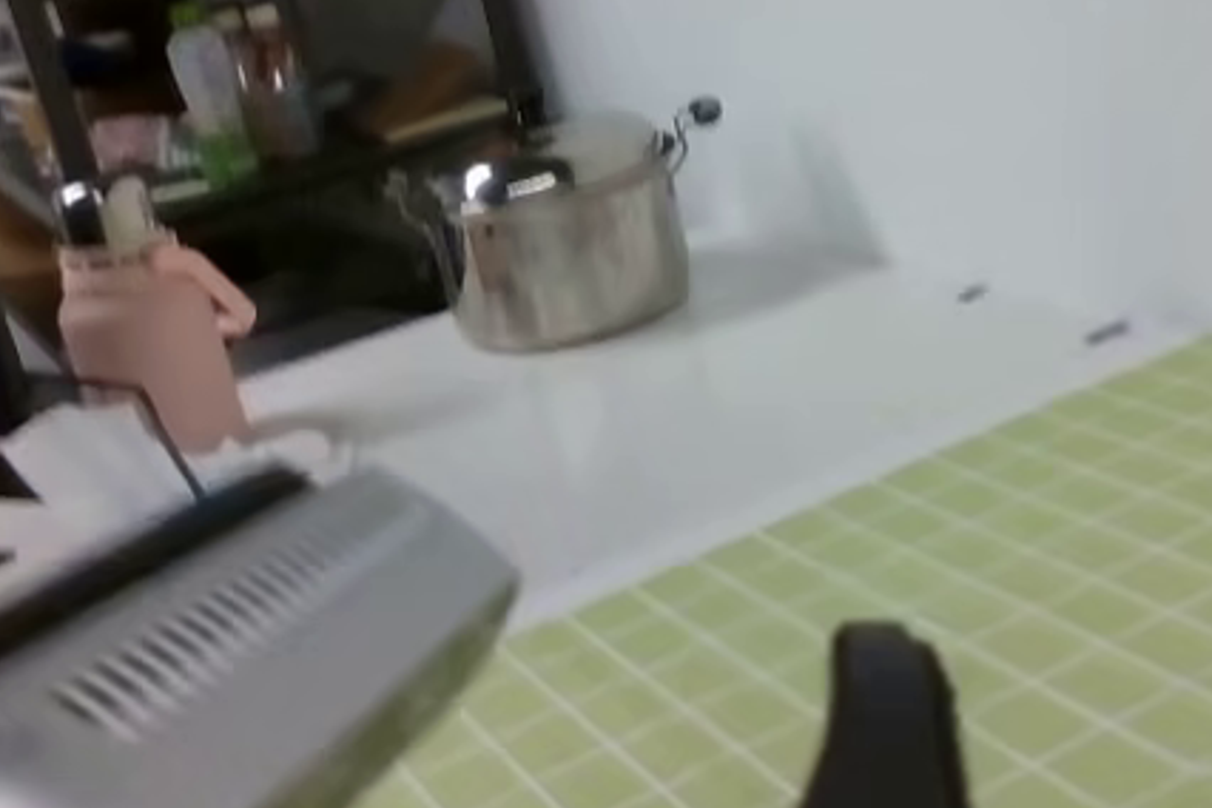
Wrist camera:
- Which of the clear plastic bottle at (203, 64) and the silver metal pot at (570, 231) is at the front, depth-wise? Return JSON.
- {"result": "silver metal pot"}
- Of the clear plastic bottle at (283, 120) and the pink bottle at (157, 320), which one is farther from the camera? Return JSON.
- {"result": "clear plastic bottle"}
